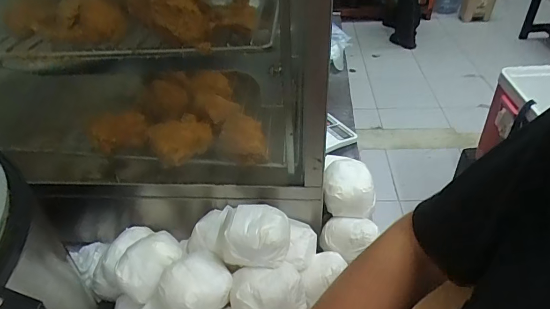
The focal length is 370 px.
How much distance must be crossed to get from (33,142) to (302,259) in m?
0.594

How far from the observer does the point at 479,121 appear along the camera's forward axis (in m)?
2.265

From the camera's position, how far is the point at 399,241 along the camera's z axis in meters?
0.340

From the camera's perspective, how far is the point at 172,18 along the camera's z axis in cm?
38.4

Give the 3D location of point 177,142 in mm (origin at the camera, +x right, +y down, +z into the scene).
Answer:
(-133, -17, 506)

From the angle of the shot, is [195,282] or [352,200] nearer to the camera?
[195,282]

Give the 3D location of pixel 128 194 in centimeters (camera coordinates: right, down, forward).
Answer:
(-21.7, 6.0, 54.8)

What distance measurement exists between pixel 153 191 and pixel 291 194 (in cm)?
19.9

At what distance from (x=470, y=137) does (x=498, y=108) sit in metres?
1.248

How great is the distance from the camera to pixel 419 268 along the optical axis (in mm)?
339

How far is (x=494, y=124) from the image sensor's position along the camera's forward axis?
3.618 ft

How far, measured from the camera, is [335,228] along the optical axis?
528 mm

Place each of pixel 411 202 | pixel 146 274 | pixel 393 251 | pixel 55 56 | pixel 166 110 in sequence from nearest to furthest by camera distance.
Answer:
pixel 393 251
pixel 55 56
pixel 146 274
pixel 166 110
pixel 411 202

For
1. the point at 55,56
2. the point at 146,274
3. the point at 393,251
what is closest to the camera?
the point at 393,251

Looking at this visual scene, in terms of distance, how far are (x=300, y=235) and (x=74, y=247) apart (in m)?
0.400

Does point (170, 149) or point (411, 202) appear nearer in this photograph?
point (170, 149)

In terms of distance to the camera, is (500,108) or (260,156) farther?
(500,108)

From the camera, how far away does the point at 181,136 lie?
1.645 feet

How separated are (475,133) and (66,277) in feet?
7.566

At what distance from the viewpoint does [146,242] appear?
0.476m

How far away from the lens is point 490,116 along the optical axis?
1.097 meters

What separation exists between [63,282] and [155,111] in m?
0.269

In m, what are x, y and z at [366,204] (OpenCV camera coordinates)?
(0.132, 0.072, 0.536)
